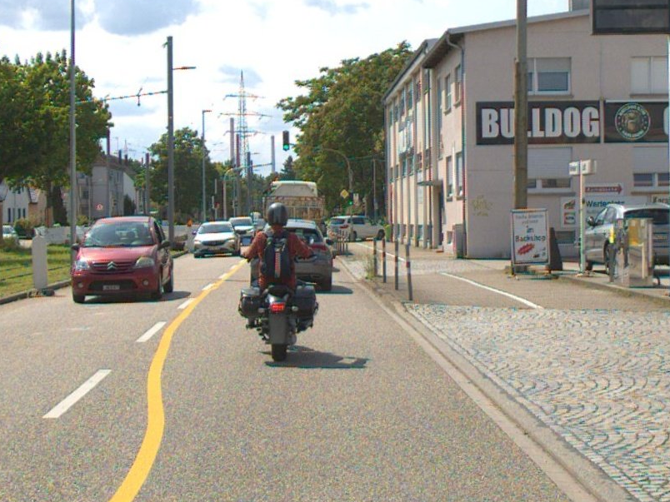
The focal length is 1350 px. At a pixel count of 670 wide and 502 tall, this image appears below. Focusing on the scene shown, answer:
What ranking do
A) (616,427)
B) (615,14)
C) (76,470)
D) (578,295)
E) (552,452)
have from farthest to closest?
(578,295)
(615,14)
(616,427)
(552,452)
(76,470)

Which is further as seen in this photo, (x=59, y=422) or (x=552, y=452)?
(x=59, y=422)

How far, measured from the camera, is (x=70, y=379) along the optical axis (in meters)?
12.7

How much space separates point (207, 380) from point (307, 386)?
3.32 ft

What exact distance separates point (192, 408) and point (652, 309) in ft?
36.0

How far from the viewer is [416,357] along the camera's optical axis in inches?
593

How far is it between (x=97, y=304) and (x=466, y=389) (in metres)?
13.1

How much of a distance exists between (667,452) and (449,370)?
5047mm

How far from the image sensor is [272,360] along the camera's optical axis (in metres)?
14.4

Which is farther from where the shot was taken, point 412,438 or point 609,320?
point 609,320

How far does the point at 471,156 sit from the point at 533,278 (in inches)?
648

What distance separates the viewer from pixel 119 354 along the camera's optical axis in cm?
1482

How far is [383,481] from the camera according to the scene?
796 centimetres

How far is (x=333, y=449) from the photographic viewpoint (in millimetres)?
9079

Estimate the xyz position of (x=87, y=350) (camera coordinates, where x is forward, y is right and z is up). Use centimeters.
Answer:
(1547, -285, -109)

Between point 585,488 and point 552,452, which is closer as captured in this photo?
point 585,488

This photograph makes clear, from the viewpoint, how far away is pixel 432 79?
5590 centimetres

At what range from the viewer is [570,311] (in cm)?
1995

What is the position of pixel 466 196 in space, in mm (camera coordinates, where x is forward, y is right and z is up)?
(46272, 4505, 1781)

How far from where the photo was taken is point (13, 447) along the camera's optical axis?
9135 millimetres

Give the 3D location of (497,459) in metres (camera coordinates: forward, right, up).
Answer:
(8.65, 1.04, -1.27)

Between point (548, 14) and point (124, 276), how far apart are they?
25.0 m

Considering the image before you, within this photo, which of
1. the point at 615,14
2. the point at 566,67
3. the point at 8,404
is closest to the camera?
the point at 8,404
